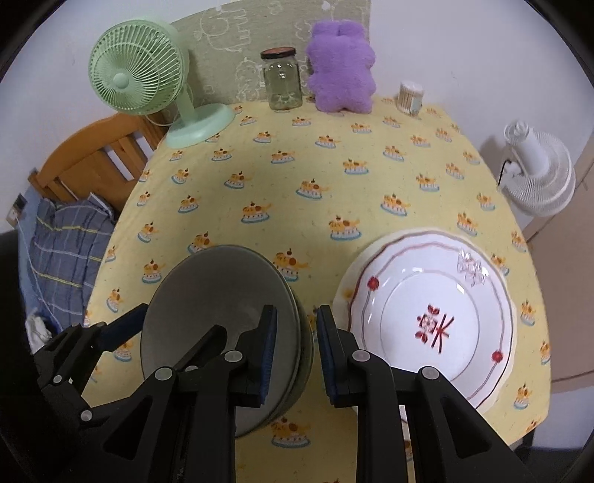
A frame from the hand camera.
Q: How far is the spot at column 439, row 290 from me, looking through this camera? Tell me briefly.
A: Along the camera's viewing axis, the spot at column 439, row 290 is 19.3 cm out.
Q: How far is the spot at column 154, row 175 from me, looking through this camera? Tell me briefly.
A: Along the camera's viewing axis, the spot at column 154, row 175 is 36.9 cm out.
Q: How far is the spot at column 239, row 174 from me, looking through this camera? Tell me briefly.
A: Along the camera's viewing axis, the spot at column 239, row 174 is 33.5 cm out.
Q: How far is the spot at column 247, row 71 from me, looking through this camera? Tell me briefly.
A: Along the camera's viewing axis, the spot at column 247, row 71 is 40.4 cm out.
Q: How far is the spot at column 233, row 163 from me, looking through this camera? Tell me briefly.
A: Along the camera's viewing axis, the spot at column 233, row 163 is 35.1 cm out.
